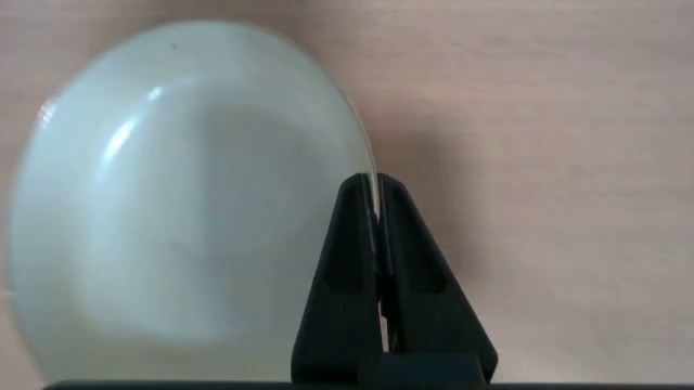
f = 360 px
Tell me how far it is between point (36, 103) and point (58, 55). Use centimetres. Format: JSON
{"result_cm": 2.8}
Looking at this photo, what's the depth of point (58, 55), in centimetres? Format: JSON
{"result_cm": 18.5}
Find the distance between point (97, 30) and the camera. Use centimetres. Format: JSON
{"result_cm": 18.2}
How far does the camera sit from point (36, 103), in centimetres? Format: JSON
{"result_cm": 18.7}
